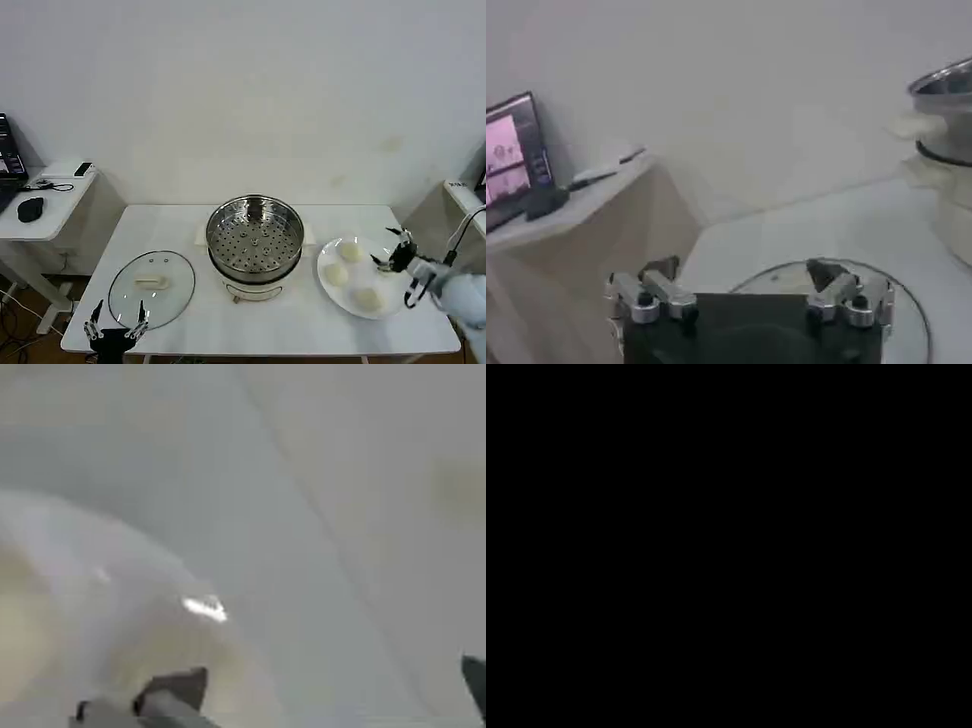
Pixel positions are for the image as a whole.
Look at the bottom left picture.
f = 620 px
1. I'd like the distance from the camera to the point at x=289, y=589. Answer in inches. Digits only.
20.4
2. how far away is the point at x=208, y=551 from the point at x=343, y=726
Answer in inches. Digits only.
7.1
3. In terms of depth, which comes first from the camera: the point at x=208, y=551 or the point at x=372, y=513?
point at x=208, y=551
